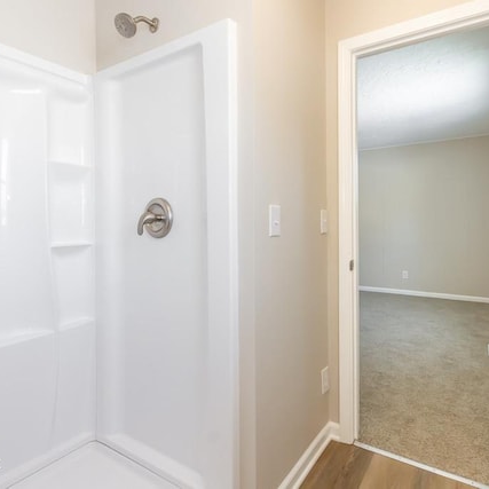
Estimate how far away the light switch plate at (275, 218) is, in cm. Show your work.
Opposite edges: (274, 204), (274, 237)
Real size ≈ 13.2 cm
Apparent size = 237 − 204 = 33 px
Focal length ≈ 320 px
Depth = focal length × real size / apparent size = 320 × 13.2 / 33 = 128.0 cm
